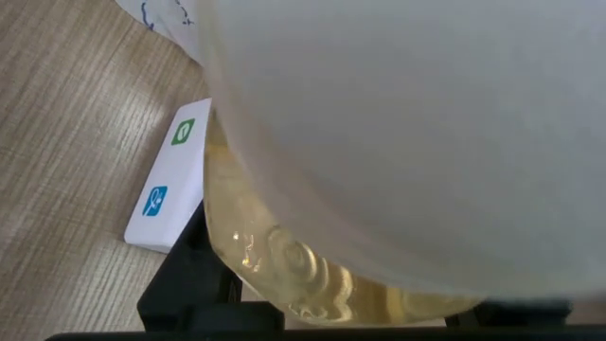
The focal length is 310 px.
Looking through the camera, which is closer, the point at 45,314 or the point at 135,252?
the point at 45,314

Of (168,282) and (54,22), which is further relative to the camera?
(54,22)

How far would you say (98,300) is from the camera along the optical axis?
0.170 metres

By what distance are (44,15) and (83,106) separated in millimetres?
51

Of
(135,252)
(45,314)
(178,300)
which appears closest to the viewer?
(178,300)

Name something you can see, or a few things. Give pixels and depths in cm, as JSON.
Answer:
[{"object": "wooden counter", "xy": [65, 142], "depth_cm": 16.7}, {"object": "scanner", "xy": [175, 185], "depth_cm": 16.9}]

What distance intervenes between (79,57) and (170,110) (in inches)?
2.25

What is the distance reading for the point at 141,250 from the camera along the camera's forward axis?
188mm

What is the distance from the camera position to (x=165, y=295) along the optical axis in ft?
0.233

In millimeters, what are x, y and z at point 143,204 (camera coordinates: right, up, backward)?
(-91, -20, -177)

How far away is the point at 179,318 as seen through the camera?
6.7cm

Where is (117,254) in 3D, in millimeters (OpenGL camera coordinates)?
(-107, -50, -179)

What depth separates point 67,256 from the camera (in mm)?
162

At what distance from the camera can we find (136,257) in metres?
0.186

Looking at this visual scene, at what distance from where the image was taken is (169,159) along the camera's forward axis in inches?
7.20

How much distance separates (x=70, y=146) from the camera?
0.553ft

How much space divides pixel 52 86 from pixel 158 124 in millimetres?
57

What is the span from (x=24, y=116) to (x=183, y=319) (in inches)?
6.17
